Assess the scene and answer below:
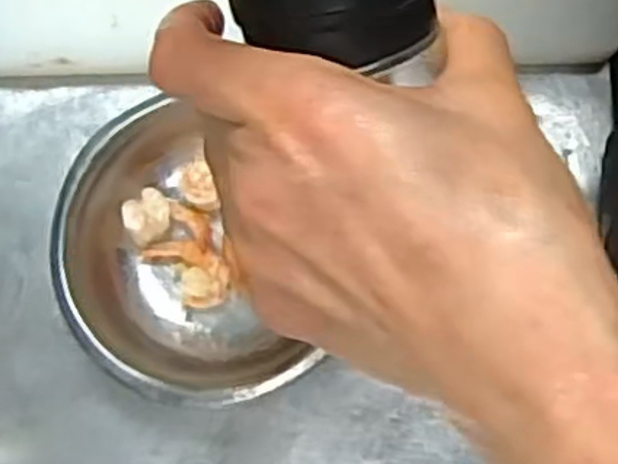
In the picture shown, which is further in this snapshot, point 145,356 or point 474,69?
point 145,356

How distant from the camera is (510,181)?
0.19 metres

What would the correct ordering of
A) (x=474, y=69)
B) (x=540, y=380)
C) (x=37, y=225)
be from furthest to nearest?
(x=37, y=225) > (x=474, y=69) > (x=540, y=380)

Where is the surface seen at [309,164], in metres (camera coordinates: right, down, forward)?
(0.000, -0.015, 0.191)

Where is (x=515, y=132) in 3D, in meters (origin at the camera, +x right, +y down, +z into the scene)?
(0.047, -0.023, 0.199)

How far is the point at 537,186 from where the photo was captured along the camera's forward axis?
189 millimetres

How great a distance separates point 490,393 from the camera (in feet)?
0.62

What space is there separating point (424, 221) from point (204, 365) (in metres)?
0.25

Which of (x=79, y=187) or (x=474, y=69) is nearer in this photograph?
(x=474, y=69)

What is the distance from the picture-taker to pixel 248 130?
0.655 feet

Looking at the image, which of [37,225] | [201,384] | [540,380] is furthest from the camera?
[37,225]

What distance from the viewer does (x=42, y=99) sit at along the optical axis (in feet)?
1.50

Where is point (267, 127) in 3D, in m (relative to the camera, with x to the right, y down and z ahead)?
(-0.009, -0.023, 0.194)

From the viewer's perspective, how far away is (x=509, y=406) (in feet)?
0.62

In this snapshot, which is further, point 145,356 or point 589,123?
point 589,123

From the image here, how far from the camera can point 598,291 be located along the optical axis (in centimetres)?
18.3

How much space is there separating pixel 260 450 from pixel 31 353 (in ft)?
0.39

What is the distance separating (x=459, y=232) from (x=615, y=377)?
4.1cm

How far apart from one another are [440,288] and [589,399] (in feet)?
0.12

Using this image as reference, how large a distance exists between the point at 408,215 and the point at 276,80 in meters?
0.04

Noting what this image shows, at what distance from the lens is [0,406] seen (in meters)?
0.44

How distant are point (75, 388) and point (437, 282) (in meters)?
0.29

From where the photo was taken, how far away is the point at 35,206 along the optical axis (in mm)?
446
